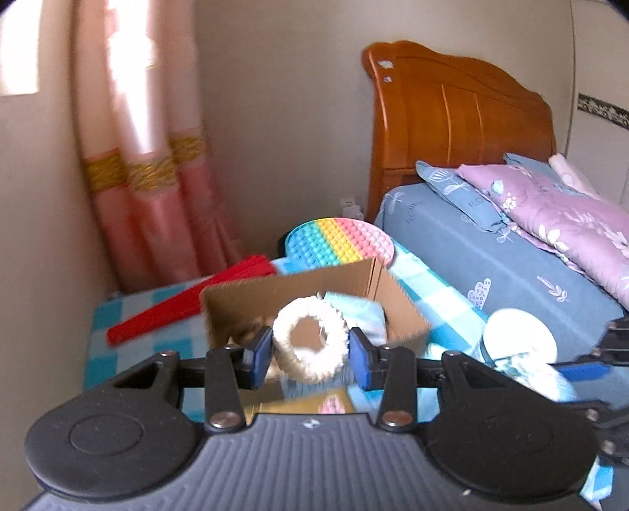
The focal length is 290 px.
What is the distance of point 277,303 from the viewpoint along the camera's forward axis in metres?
0.365

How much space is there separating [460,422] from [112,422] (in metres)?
0.082

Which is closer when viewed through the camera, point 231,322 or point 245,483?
point 245,483

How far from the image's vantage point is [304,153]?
1089 mm

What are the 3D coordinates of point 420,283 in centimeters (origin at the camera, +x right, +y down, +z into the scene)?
(17.7, 3.0, 45.0)

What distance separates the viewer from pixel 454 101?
1.044 meters

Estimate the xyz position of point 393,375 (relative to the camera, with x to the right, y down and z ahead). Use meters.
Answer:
(0.025, 0.033, 0.081)

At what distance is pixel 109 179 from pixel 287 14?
2.782ft

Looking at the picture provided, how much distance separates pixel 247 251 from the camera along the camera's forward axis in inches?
48.20

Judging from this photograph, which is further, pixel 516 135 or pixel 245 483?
pixel 516 135

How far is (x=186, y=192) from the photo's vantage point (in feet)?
1.701

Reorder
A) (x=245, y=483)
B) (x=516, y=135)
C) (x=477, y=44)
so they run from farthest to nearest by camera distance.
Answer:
(x=516, y=135) > (x=477, y=44) > (x=245, y=483)

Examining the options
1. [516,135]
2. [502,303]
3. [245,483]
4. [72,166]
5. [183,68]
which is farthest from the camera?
[516,135]

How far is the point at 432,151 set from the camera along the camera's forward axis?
3.549 feet

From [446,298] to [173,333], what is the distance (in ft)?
1.318

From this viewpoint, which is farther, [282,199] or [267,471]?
[282,199]

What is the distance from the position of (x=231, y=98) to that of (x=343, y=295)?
840 mm

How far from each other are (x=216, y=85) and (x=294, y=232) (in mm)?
670

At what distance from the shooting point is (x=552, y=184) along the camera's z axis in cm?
85.5

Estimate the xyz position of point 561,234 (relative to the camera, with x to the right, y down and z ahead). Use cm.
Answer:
(74.8, -8.9, 63.3)

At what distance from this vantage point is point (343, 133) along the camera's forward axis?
1.097 meters

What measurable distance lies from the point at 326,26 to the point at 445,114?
0.612 metres

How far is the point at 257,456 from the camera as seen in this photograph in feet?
0.157
